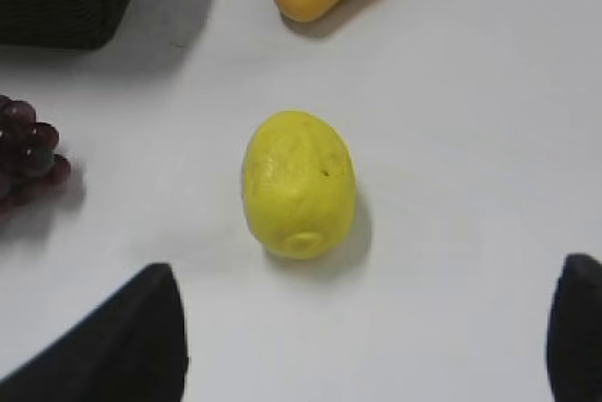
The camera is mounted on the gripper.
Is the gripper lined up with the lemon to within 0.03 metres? No
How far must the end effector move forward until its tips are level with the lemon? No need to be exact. 0.22 metres
